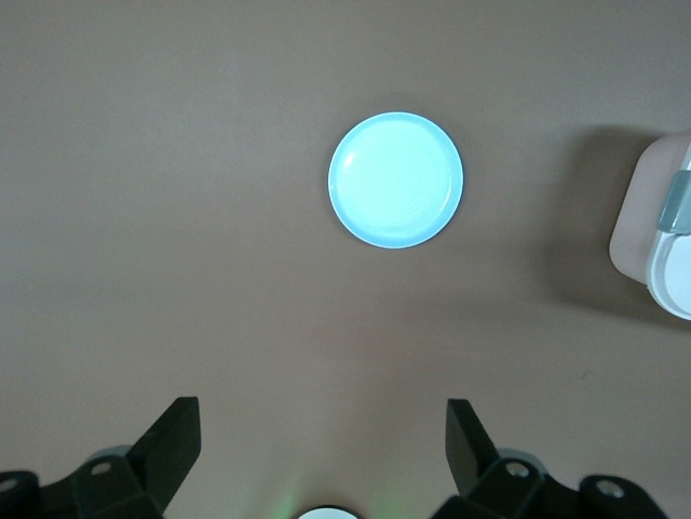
**Question:** How far back from the lens is the surface at (308, 447)? Report lengths in millimetres. Format: JSON
**Answer:** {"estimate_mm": 688}

**Question:** Check whether the distance from the camera to the blue plate near (395, 178) is below 300 mm. Format: JSON
**Answer:** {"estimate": false}

**Question:** Give me the range from the camera to the surface at (100, 245). Report lengths in millimetres. Format: JSON
**Answer:** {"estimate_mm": 646}

